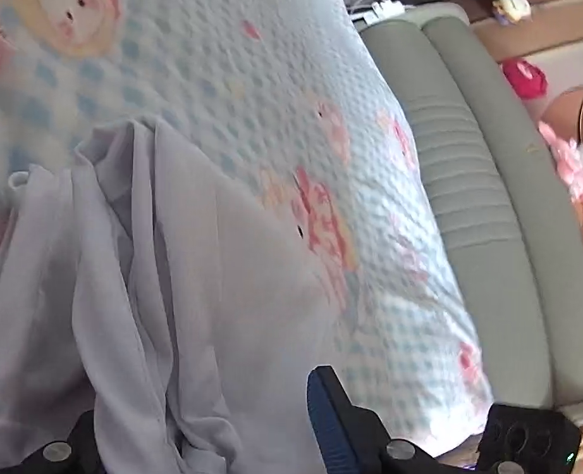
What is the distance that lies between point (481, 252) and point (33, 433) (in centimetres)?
104.8

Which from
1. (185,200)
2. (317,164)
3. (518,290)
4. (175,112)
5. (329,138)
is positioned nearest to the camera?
(185,200)

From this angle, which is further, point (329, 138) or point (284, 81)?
point (329, 138)

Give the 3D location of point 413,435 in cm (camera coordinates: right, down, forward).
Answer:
(17.1, 25.3, 44.8)

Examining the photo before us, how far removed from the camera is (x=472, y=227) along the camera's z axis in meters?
0.986

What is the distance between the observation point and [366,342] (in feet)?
1.388

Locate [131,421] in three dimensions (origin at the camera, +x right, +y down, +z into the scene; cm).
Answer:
(-3.8, 4.5, 8.1)

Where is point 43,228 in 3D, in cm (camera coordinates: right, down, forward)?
(-7.9, -0.4, 10.8)

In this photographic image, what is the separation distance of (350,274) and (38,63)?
1.261 ft

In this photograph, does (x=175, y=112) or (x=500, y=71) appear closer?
(x=175, y=112)

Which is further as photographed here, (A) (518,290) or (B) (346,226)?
(A) (518,290)

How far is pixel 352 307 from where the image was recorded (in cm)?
43.3

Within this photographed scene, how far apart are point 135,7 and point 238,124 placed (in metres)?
0.141

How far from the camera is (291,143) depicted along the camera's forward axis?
462 millimetres

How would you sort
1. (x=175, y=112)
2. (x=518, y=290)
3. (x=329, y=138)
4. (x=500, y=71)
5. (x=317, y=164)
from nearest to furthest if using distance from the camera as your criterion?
(x=175, y=112)
(x=317, y=164)
(x=329, y=138)
(x=518, y=290)
(x=500, y=71)

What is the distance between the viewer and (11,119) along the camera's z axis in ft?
0.428

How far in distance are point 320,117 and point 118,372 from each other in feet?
2.042

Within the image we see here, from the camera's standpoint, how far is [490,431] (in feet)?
0.773

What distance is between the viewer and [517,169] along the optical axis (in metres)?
1.039

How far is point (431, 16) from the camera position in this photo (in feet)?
4.543

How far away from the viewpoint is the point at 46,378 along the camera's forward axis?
9.6 cm

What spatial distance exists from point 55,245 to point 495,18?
1.925 metres

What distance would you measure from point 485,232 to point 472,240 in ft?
0.156
